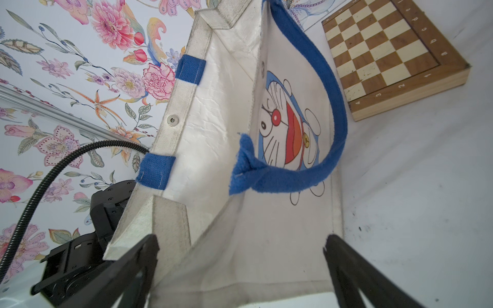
For a 7 centimeters opening, is the blue strap near x=190, y=67 narrow enough?
=> yep
Which lies at the greater depth: the chequered board or the white canvas pouch?
=> The more distant is the chequered board.
Give the 3D distance separating the chequered board near x=380, y=54 and the blue strap near x=190, y=67. Answer in cm.
=> Looks like 29.2 centimeters.
